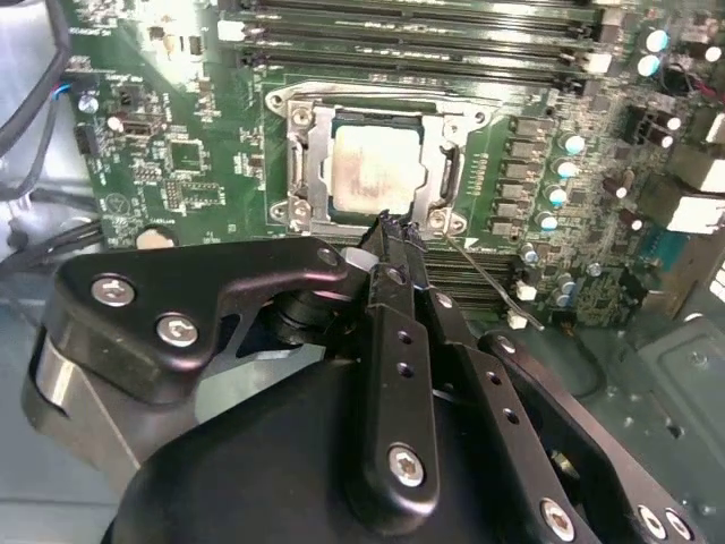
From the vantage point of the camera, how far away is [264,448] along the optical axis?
0.206ft

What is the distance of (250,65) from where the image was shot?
19.4cm

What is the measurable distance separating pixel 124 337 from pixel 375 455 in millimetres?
39

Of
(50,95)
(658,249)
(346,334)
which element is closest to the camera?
(346,334)

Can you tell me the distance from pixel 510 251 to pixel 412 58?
0.371 ft

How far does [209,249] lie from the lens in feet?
0.30

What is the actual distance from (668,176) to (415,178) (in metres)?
0.12

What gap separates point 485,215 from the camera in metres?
0.23

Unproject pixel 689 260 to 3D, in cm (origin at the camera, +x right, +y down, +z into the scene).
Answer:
(16.5, -0.5, 22.3)

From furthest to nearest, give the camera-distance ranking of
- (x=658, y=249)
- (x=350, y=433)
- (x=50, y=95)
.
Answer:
(x=658, y=249) > (x=50, y=95) > (x=350, y=433)

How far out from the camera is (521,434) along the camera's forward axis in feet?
0.26

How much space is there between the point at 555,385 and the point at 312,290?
63 millimetres

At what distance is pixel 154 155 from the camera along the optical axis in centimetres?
21.9

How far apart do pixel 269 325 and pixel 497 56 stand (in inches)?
6.22

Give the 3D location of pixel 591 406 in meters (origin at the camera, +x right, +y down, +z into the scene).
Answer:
(0.115, 0.068, 0.221)

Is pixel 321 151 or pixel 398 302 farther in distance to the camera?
pixel 321 151

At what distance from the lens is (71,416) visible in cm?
7.0

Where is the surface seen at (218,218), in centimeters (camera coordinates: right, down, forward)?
(-7.5, -2.7, 23.6)

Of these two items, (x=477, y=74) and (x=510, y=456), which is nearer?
(x=510, y=456)

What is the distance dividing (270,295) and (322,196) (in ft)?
0.43

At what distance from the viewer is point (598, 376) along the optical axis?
0.23m

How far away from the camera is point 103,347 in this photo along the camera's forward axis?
0.212ft
